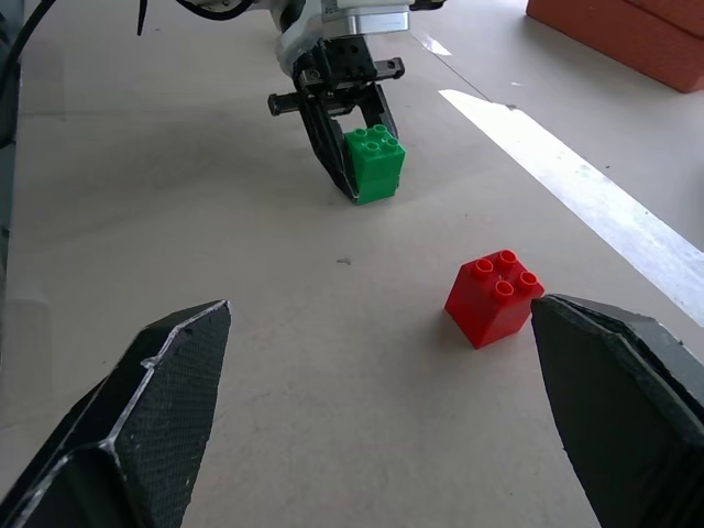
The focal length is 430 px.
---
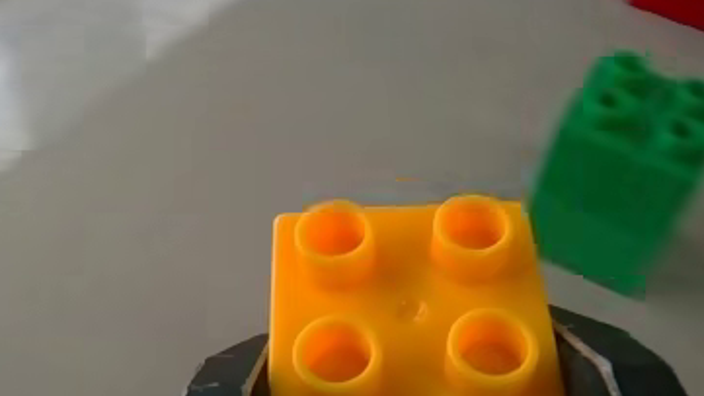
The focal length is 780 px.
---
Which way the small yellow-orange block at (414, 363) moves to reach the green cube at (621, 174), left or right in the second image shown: right.
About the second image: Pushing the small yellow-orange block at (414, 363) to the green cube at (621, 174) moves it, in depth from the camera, farther
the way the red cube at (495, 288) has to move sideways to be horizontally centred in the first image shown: left.
